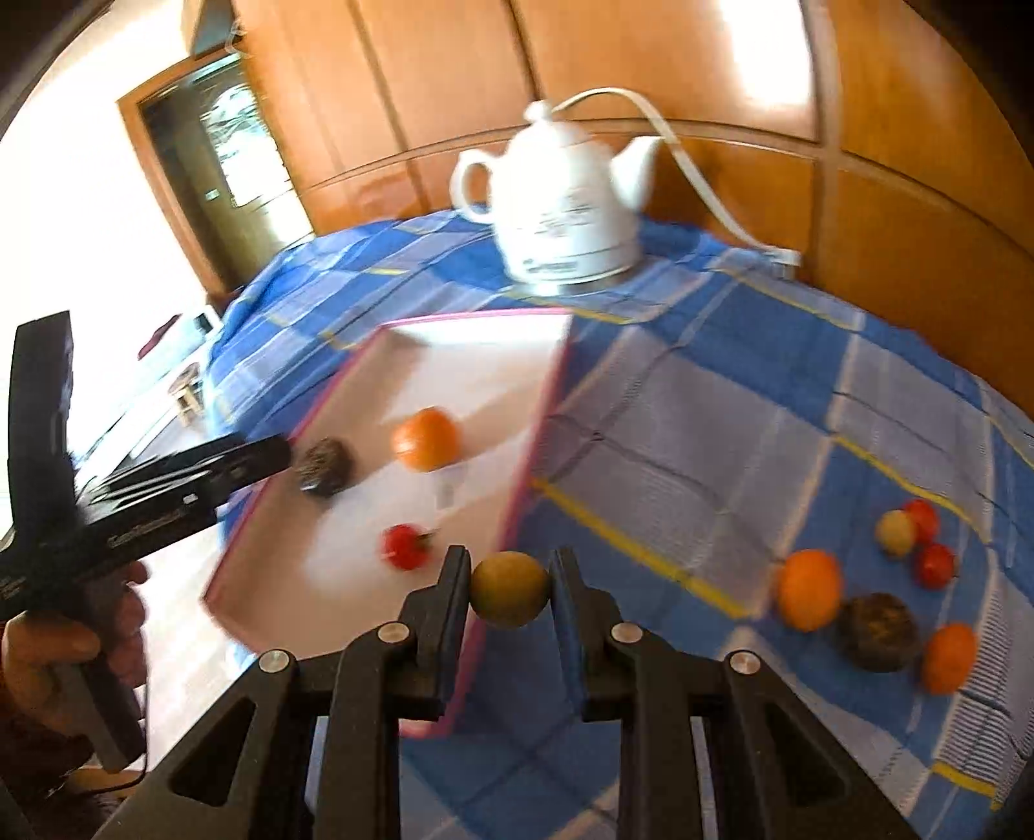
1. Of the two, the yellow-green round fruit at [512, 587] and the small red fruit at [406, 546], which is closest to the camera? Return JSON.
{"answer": "yellow-green round fruit"}
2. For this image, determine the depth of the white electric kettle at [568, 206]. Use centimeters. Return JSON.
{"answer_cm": 29.9}
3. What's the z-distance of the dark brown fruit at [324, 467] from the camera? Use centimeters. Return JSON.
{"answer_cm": 24.9}
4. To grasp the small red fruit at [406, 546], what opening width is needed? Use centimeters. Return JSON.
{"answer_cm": 2.6}
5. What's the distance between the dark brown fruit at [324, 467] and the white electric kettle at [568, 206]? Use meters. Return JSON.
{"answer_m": 0.291}
